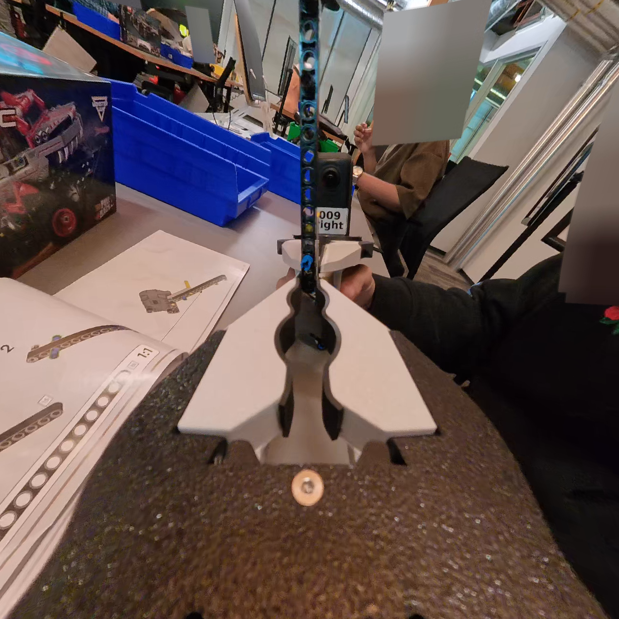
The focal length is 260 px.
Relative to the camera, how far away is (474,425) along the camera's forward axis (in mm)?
65

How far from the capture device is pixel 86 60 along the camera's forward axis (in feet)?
7.377

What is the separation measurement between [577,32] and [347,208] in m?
4.254

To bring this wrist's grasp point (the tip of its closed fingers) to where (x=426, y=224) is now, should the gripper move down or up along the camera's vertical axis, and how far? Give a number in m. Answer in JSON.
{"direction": "up", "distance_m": 0.382}

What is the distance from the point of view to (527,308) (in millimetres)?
344

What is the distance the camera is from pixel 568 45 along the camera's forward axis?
2.714 meters

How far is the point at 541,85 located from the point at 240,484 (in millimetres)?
4625

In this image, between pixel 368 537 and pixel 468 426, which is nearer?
pixel 368 537

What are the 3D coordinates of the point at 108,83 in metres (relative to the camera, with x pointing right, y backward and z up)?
(-0.204, -0.264, 0.230)

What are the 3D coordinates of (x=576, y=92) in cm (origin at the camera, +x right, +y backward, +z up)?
(295.9, -287.7, 240.2)

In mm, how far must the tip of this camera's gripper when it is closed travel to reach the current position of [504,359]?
313

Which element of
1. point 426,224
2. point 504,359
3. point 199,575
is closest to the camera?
point 199,575

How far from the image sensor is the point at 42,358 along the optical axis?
5.88 inches

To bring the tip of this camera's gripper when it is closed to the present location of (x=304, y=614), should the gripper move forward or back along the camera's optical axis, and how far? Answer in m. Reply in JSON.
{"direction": "back", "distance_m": 0.116}

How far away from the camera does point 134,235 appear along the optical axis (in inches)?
12.69

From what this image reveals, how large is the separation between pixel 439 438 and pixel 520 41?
17.517ft

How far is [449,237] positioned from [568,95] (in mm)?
1818

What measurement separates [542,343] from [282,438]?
306 mm

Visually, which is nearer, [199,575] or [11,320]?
[199,575]

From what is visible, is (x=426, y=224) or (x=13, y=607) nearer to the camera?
(x=13, y=607)

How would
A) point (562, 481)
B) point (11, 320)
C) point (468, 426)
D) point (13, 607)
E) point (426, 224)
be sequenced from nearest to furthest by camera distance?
point (468, 426) → point (13, 607) → point (11, 320) → point (562, 481) → point (426, 224)

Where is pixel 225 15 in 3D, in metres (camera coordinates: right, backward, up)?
(-1.454, -4.514, 5.107)

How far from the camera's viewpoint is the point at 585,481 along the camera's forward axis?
0.706 feet

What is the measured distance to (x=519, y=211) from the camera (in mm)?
3148

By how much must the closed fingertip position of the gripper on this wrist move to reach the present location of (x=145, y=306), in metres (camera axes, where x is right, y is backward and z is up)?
(-0.157, -0.096, -0.011)

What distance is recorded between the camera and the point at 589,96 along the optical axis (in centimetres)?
266.8

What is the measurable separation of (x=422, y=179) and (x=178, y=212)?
99.4cm
